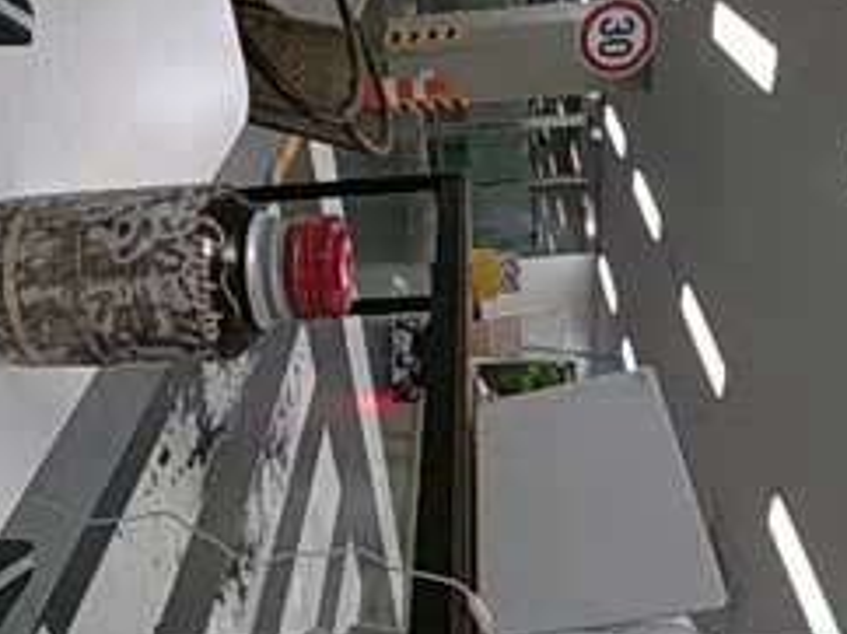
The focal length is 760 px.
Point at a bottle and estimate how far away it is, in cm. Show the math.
Location: (145, 274)
Opposite edges: (152, 191), (162, 359)
Size in pixels = √((162 - 152)² + (359 - 191)²) = 168 px
Actual size ≈ 5.8 cm
Distance from the camera = focal length × actual size / size in pixels = 760 × 5.8 / 168 = 26.2 cm
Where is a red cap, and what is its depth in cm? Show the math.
Location: (320, 246)
Opposite edges: (320, 218), (320, 317)
Size in pixels = 317 - 218 = 99 px
Actual size ≈ 3.5 cm
Distance from the camera = focal length × actual size / size in pixels = 760 × 3.5 / 99 = 26.9 cm
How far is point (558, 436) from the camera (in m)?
0.953
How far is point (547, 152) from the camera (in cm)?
1033.5
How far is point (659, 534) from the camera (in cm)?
78.3
